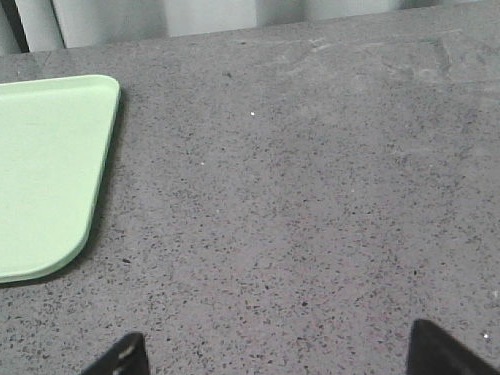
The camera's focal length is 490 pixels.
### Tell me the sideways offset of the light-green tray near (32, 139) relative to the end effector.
219 mm left.

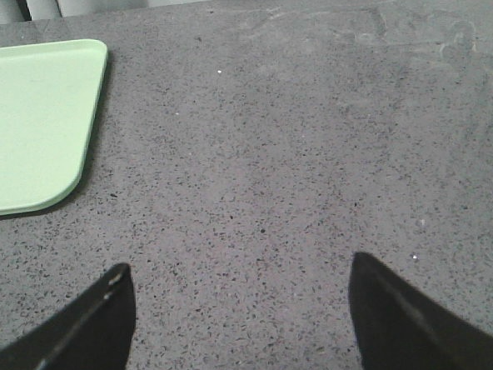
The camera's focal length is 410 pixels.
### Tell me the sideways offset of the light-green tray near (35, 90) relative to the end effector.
221 mm left.

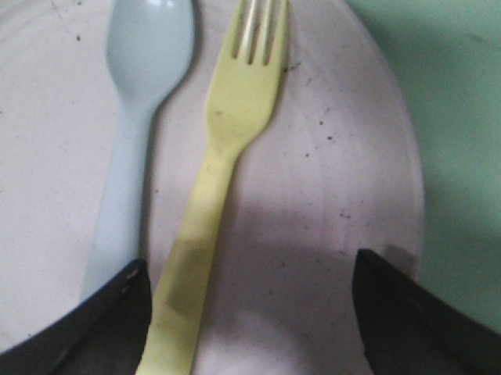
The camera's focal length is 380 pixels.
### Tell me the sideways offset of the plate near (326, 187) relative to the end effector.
25 mm right.

